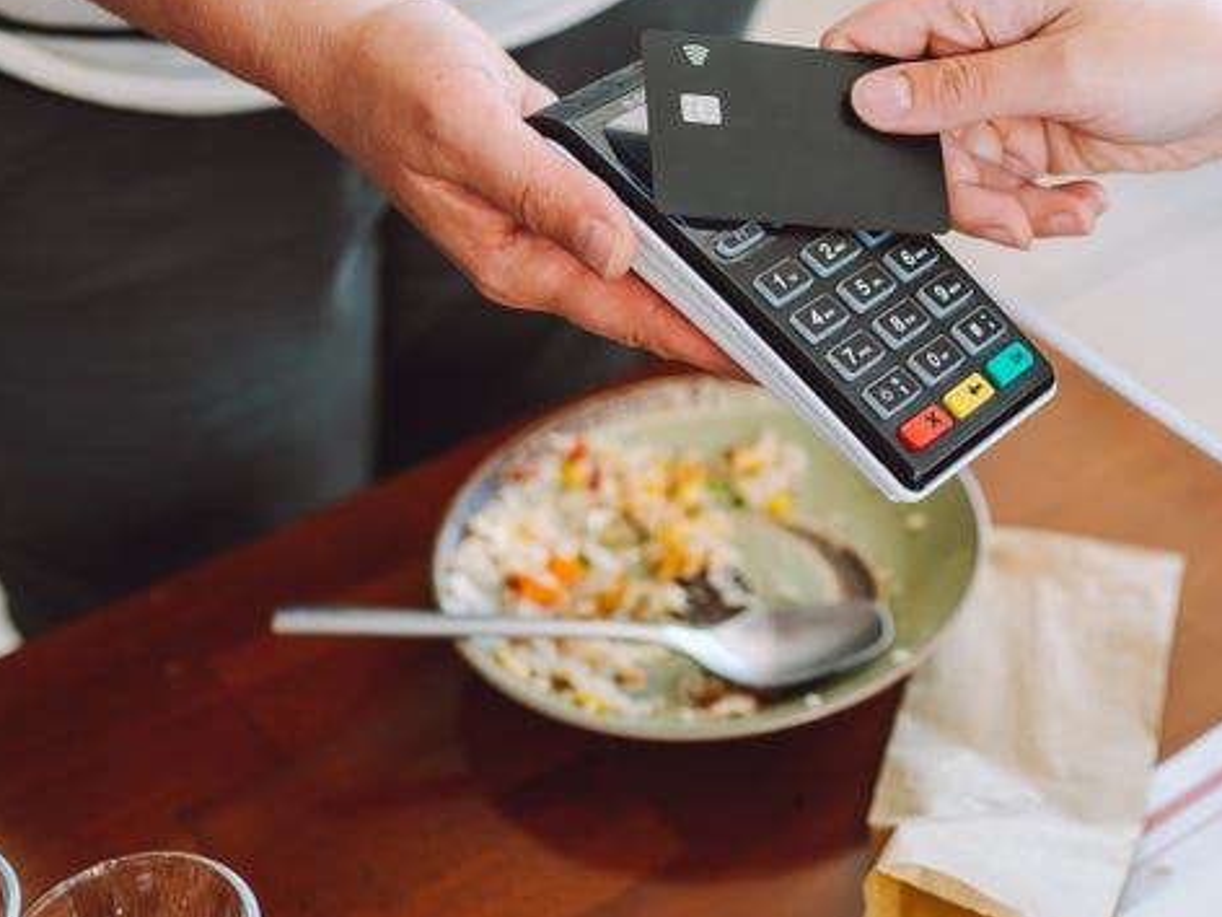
<question>What is the direct line distance between the metal spoon @ (702, 643) and the black contactless credit card @ (780, 141)?
[A] 167 mm
[B] 92 mm</question>
<answer>A</answer>
<question>From where this photo was taken, how far away is the paper wrapper?
[A] 982 mm
[B] 2189 mm
[C] 1466 mm</question>
<answer>A</answer>
<question>In this picture, how far from the camera is the metal spoon?
[A] 1826 mm
[B] 1012 mm</question>
<answer>B</answer>
<question>how far the paper wrapper @ (1016, 788) from the point at (159, 765)
[A] 263 mm
[B] 428 mm
[C] 162 mm
[D] 99 mm</question>
<answer>A</answer>
